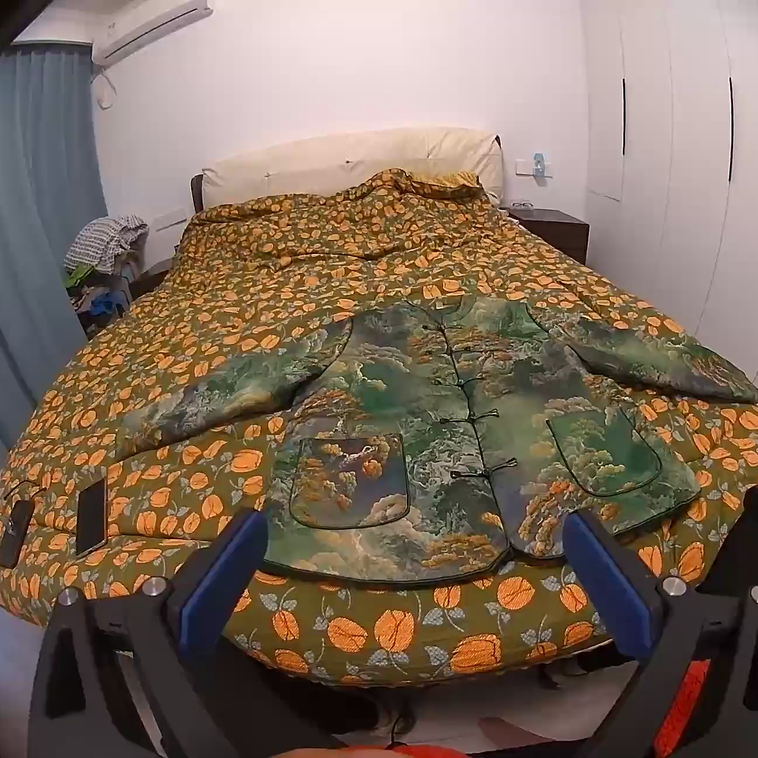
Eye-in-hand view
Which is nearer to the camera, would you say: the olive bedspread near (263, 272) or the patch pocket near (350, 483)?
Answer: the patch pocket
The olive bedspread near (263, 272) and the patch pocket near (350, 483): distance? Roughly is fine.
Answer: 1.11 meters
Let's figure out how wide the patch pocket near (350, 483) is. Roughly is fine.
Answer: 0.14 meters
